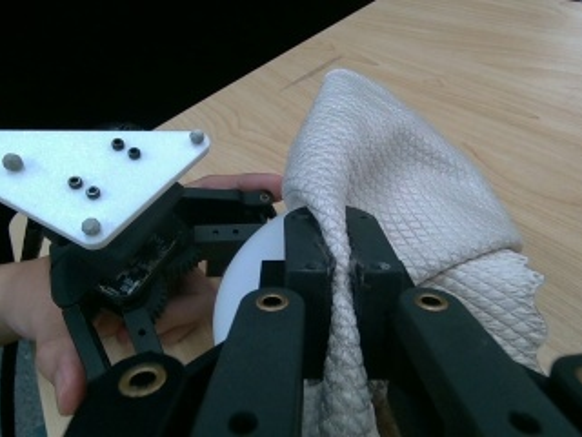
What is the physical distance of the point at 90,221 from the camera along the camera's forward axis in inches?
5.00

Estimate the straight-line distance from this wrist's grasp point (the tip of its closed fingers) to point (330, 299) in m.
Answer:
0.03

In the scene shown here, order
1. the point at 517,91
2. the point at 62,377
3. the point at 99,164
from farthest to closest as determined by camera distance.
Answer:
the point at 517,91
the point at 62,377
the point at 99,164

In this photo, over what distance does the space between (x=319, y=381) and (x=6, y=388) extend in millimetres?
399

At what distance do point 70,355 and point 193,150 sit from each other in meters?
0.10

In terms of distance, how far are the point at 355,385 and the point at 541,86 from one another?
1.175ft

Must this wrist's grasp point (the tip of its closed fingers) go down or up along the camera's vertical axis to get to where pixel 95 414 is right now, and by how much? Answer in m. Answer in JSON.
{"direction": "down", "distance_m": 0.019}

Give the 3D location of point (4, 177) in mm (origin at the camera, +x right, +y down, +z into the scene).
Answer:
(-92, -13, 127)

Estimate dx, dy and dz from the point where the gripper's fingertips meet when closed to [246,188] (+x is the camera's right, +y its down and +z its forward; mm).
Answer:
(-35, -23, 111)

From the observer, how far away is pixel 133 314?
0.559 feet

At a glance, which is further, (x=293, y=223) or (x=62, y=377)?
(x=62, y=377)

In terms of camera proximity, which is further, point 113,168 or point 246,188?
point 246,188

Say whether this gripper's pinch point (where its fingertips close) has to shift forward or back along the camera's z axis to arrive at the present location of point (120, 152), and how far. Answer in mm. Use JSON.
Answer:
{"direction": "forward", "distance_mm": 30}

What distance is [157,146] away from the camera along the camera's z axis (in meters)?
0.15

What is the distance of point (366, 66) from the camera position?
0.43 m

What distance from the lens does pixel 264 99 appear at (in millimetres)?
436

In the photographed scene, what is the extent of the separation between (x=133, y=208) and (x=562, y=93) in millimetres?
349

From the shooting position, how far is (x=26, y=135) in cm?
13.5

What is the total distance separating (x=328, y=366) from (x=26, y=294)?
7.89 inches

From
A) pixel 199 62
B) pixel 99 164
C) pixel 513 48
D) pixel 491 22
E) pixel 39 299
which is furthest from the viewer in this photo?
pixel 199 62

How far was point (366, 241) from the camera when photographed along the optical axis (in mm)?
88

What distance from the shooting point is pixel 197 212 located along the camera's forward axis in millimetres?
204

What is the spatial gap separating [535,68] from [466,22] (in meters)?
0.12

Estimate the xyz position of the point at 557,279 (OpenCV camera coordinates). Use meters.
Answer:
(0.152, 0.035, 0.222)

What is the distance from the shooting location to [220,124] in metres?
0.42

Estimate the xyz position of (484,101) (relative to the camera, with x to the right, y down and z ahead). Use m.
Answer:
(0.168, -0.102, 0.339)
